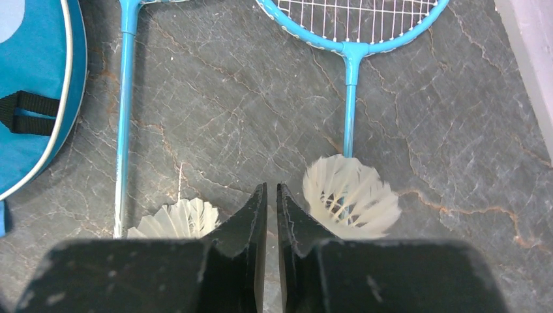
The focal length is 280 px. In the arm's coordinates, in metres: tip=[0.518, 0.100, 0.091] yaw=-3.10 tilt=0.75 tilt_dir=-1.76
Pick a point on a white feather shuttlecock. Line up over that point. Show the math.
White feather shuttlecock: pixel (338, 178)
Going straight down, the gripper lands at: (253, 162)
Gap right in the picture ~ 0.070 m
Gap up in the picture ~ -0.015 m
Picture right, in the arm's axes = (cos(yaw), sin(yaw)) = (cos(-3.10), sin(-3.10)) = (-0.999, -0.042)
Picture up, in the arm's axes = (-sin(yaw), cos(yaw)) = (0.042, -0.999)
Move = gap right * picture right + gap up * picture up = 0.070 * (-0.999, -0.042) + (-0.015) * (0.042, -0.999) = (-0.071, 0.012) m
New position = tip + move = (0.518, 0.100) + (-0.071, 0.012) = (0.447, 0.112) m
Length of the move = sqrt((-0.071)**2 + 0.012**2) = 0.072 m
Lined up to begin with (within 0.02 m)? 0.072 >= 0.02, so no
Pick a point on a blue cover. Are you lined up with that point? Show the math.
Blue cover: pixel (33, 49)
Going straight down, the gripper lands at: (253, 162)
Gap right in the picture ~ -0.131 m
Gap up in the picture ~ 0.078 m
Picture right, in the arm's axes = (cos(yaw), sin(yaw)) = (cos(-3.10), sin(-3.10)) = (-0.999, -0.042)
Picture up, in the arm's axes = (-sin(yaw), cos(yaw)) = (0.042, -0.999)
Move = gap right * picture right + gap up * picture up = -0.131 * (-0.999, -0.042) + 0.078 * (0.042, -0.999) = (0.134, -0.072) m
New position = tip + move = (0.518, 0.100) + (0.134, -0.072) = (0.652, 0.028) m
Length of the move = sqrt(0.134**2 + (-0.072)**2) = 0.152 m
Lined up (within 0.02 m)? 0.152 >= 0.02, so no
